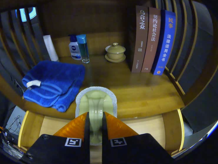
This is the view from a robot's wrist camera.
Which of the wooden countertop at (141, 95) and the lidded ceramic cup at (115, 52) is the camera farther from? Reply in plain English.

Of the wooden countertop at (141, 95) and the lidded ceramic cup at (115, 52), the one sitting further away is the lidded ceramic cup.

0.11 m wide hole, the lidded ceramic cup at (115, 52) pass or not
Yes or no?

Yes.

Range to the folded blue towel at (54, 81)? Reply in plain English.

From the viewpoint of this photo, the folded blue towel at (54, 81) is 0.242 m away.

